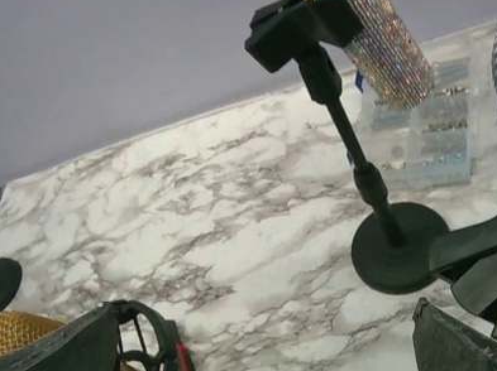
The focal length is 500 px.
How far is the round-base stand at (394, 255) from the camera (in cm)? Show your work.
Physical span: about 10.8 cm
Edge pixels: (384, 293), (409, 203)
Apparent span = sqrt((409 - 384)^2 + (293 - 203)^2) = 93 px
Depth = focal length * physical span / apparent span = 500 * 10.8 / 93 = 58.1 cm
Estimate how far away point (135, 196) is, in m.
0.790
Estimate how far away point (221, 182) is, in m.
0.722
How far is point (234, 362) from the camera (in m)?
0.572
